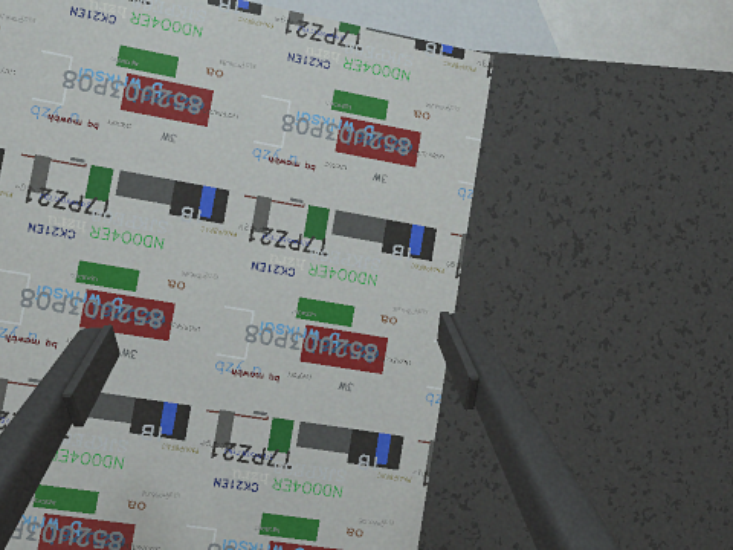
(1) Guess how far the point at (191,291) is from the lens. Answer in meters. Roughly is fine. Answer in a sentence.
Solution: Looking through the camera, the point at (191,291) is about 0.17 meters away.
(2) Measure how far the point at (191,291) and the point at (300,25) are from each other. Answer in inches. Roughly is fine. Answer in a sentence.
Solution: A straight line from the point at (191,291) to the point at (300,25) would be 4 inches long.
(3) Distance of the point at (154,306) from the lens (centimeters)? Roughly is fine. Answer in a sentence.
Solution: The point at (154,306) lies at roughly 16 centimeters from the camera.
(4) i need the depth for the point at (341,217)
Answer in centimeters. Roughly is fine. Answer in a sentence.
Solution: Seen from the camera, the point at (341,217) lies at a depth of 18 centimeters.
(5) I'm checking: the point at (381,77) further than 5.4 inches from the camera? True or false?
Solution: true
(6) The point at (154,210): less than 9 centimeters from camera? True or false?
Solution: false
